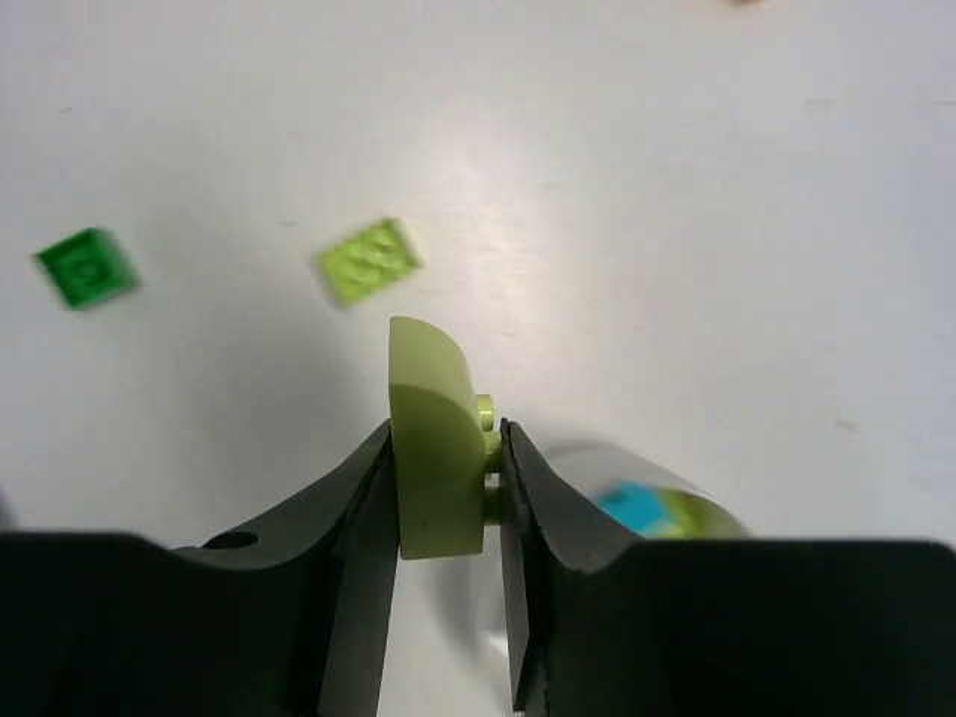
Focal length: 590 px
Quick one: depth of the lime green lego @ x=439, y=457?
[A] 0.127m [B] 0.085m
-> A
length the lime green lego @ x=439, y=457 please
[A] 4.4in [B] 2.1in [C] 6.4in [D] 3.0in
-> B
